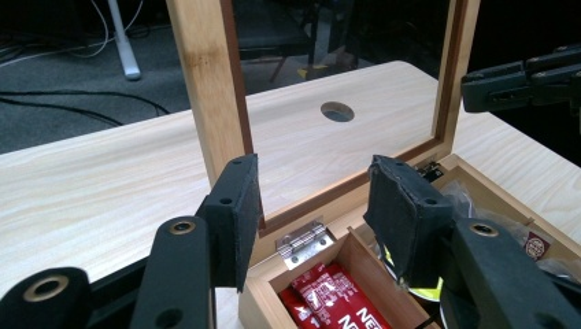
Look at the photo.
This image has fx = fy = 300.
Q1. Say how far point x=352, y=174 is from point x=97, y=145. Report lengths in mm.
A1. 278 mm

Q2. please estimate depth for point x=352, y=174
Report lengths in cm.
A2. 21.7 cm

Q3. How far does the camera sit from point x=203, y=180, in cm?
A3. 31.0 cm

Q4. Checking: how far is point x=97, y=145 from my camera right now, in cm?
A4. 32.2 cm

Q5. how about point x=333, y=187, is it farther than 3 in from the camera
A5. yep

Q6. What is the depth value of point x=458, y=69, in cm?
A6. 23.9 cm

